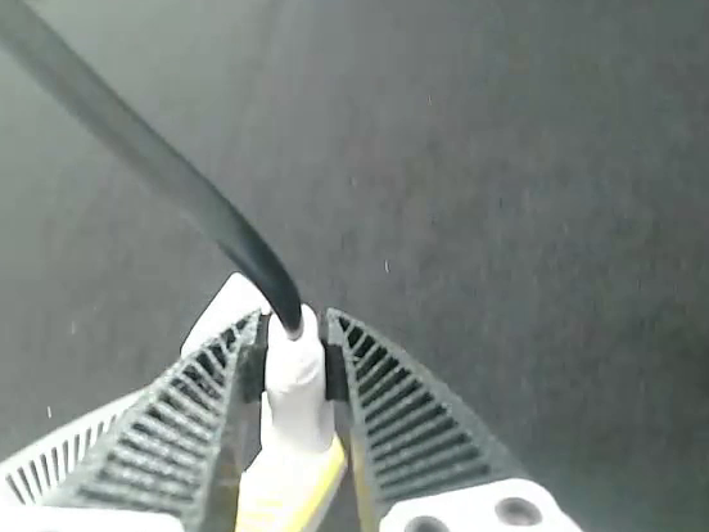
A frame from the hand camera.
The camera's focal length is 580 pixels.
**Question:** I want the one farther from the camera, the surface at 108,522 or the surface at 445,328. Format: JSON
**Answer:** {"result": "surface at 445,328"}

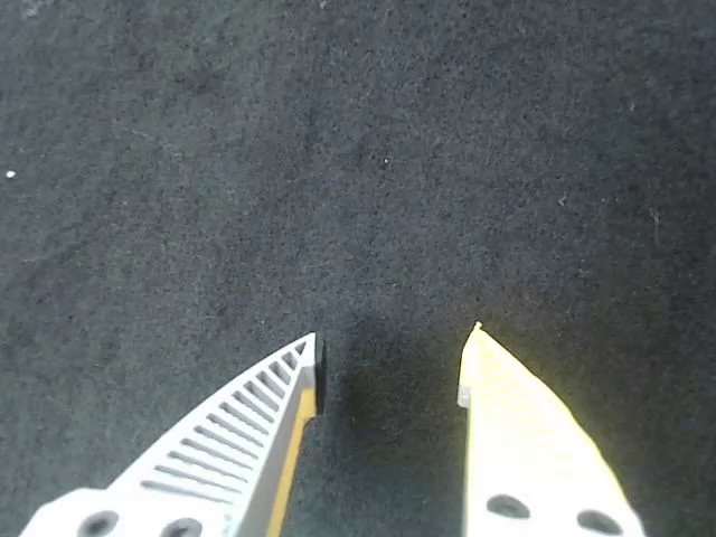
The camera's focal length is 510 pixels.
**Question:** I want the one farther from the camera, the surface at 484,322 or the surface at 158,482. Format: JSON
**Answer:** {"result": "surface at 484,322"}

